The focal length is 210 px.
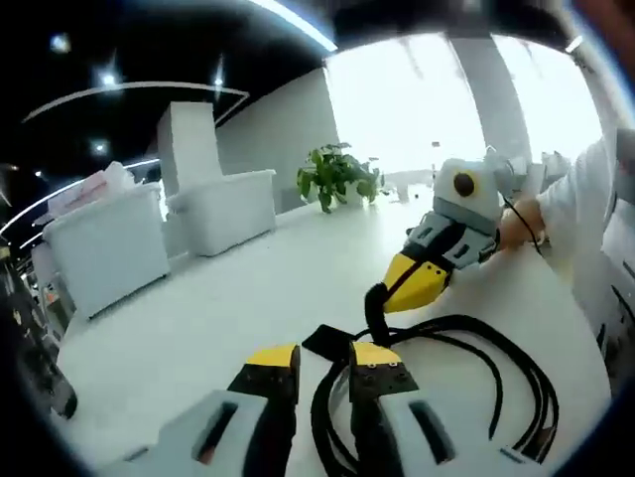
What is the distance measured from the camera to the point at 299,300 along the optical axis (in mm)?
273

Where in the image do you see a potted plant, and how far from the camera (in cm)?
(337, 174), 86.6 cm

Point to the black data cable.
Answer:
(522,358)

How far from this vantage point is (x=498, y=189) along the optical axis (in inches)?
5.58

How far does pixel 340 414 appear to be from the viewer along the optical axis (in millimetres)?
106

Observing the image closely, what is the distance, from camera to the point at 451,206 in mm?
183

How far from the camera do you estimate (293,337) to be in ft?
0.663

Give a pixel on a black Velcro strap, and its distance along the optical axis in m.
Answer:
[333,341], 0.182 m

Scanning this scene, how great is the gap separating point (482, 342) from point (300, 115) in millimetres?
3055

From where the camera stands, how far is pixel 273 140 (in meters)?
2.850

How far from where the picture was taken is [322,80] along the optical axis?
218.6 centimetres

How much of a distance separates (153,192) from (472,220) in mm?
686

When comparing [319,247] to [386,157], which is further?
[386,157]

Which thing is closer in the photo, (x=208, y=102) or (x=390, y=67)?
(x=390, y=67)

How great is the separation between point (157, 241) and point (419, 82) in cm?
268.0

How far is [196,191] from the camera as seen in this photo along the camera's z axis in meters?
0.519

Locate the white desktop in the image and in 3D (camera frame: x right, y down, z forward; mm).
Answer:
[198,318], at (-191, 115, 260)

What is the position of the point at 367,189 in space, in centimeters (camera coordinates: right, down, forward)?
(19.1, -23.8, 90.6)

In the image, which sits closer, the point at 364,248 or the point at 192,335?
the point at 192,335

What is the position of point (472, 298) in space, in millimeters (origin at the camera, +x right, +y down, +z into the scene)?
(166, 63, 186)

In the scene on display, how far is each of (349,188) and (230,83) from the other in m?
2.976
